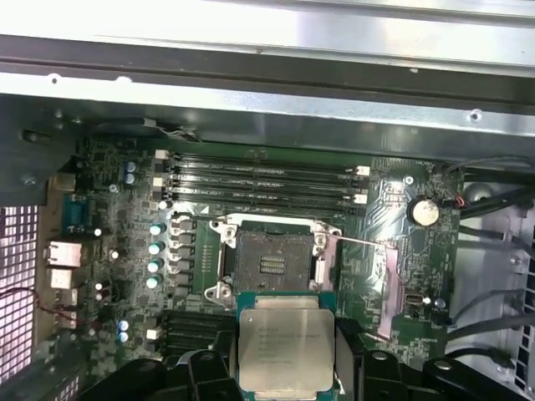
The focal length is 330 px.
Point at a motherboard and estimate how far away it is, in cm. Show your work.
Pixel: (197, 225)
Endpoints: (92, 258), (454, 258)
Span in pixels = 454 - 92 = 362 px
Physical span ≈ 28.7 cm
Depth = focal length · physical span / span in pixels = 330 · 28.7 / 362 = 26.2 cm
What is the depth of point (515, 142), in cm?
16.9
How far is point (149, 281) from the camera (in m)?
0.255
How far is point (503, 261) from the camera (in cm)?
27.4
